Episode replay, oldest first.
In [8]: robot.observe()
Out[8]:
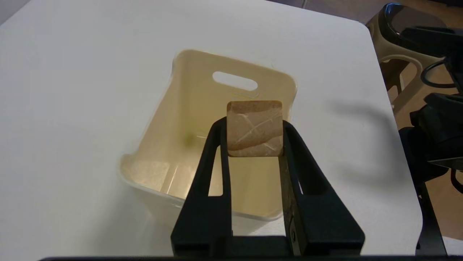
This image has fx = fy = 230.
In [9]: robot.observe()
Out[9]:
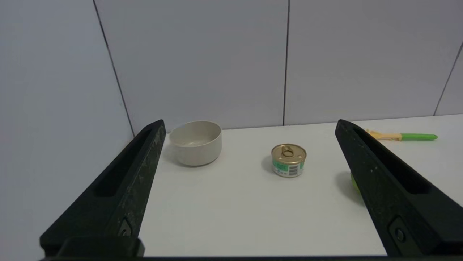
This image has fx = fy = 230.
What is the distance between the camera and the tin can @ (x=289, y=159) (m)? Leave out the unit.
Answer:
0.434
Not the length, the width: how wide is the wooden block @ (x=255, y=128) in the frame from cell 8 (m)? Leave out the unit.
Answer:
0.026
